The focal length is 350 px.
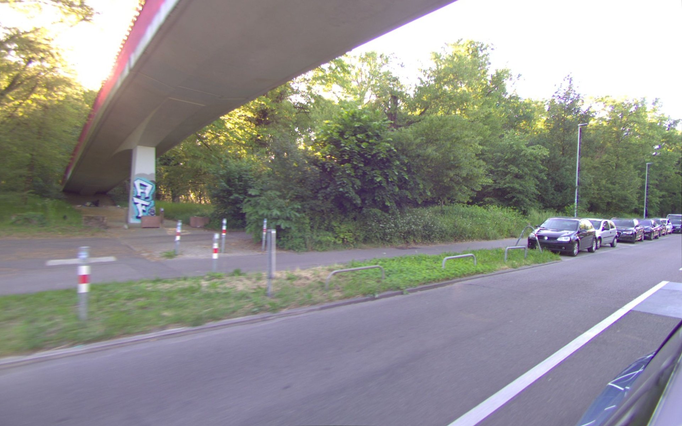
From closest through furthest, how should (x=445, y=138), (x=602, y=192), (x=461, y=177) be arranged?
(x=445, y=138) → (x=461, y=177) → (x=602, y=192)

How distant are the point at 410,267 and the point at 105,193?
43326 mm

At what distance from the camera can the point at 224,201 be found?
56.6 feet

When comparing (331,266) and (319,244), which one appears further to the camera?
(319,244)

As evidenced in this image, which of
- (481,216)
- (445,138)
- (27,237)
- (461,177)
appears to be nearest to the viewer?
(27,237)

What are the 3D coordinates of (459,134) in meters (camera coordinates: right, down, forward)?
(4.62, -2.93, 13.74)

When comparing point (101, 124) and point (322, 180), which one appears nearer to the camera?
point (322, 180)

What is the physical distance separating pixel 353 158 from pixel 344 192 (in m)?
1.43

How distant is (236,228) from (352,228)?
6.76 metres

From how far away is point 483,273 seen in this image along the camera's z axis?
8955 millimetres

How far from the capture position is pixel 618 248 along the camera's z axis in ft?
56.6

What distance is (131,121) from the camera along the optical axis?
15.5 metres

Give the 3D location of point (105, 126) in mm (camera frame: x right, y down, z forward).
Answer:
(-11315, -3980, 16735)

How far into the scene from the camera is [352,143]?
1235 cm

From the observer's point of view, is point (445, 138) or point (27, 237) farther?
point (445, 138)

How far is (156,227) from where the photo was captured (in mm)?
15662

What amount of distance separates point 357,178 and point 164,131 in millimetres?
9995

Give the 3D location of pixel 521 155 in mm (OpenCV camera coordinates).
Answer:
(13139, -4079, 25899)

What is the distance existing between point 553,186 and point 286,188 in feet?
77.8

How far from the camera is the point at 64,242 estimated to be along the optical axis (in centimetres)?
1029

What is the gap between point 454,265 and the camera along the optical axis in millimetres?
8943

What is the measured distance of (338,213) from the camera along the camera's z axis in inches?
503

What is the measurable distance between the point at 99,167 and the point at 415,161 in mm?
22855
